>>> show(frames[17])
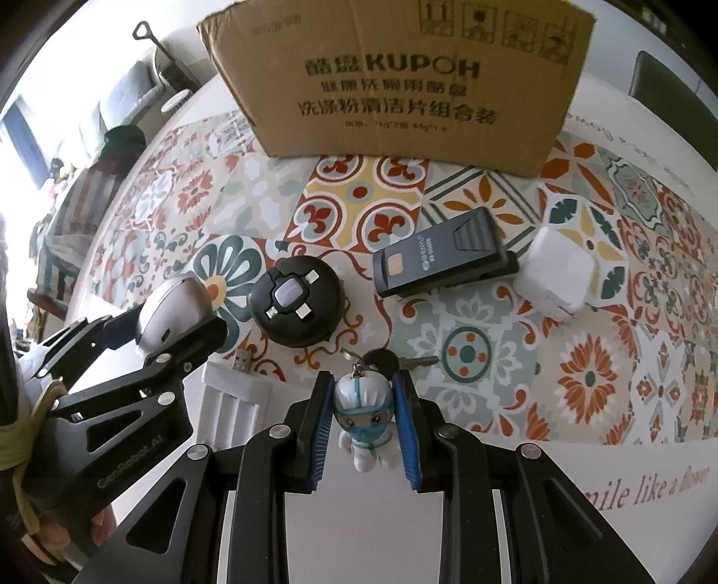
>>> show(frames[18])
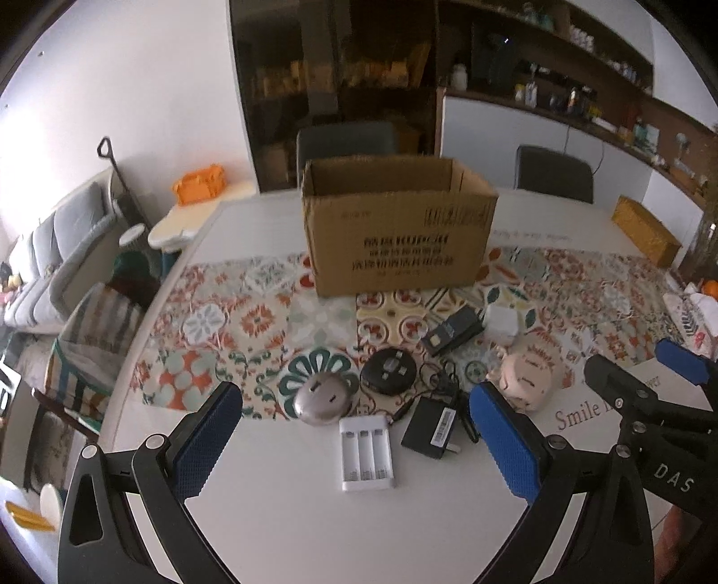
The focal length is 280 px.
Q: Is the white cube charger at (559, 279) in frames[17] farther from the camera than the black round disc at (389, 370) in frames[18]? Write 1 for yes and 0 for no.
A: 0
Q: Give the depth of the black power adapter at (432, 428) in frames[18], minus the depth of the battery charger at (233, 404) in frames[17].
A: 0.070 metres
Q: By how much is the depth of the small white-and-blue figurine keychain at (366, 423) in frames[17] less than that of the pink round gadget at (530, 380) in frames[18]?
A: 0.142 metres
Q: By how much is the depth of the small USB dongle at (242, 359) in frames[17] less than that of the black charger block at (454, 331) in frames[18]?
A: 0.120 metres
